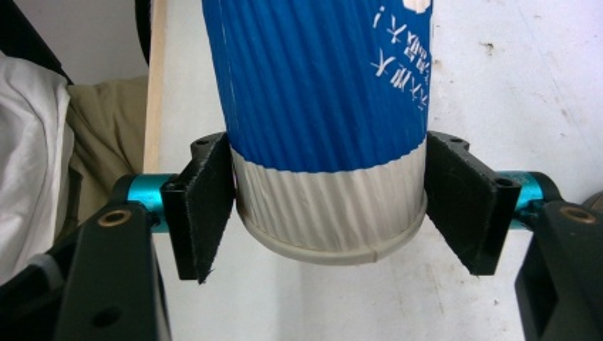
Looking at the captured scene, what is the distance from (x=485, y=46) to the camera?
249 millimetres

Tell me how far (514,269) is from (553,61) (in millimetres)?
173

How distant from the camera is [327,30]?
0.063 metres

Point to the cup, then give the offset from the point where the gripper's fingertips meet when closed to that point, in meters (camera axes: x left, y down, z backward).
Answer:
[323,91], offset (0.004, -0.024, 0.044)

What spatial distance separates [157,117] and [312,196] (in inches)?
7.22

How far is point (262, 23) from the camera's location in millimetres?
65

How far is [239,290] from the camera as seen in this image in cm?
18.0

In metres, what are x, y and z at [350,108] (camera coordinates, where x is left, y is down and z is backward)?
(-0.011, -0.014, -0.070)

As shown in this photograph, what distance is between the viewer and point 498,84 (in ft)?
0.774

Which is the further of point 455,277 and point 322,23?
point 455,277

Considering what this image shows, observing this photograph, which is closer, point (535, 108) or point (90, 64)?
point (535, 108)

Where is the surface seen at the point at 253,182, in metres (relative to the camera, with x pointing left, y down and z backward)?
(0.013, 0.004, -0.085)

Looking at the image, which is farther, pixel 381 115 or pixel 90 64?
pixel 90 64

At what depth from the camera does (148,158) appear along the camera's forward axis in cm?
20.9

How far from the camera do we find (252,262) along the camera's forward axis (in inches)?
7.32

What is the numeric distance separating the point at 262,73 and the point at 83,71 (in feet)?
3.999

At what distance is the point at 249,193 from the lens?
89 millimetres

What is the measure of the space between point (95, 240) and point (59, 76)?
0.371 meters
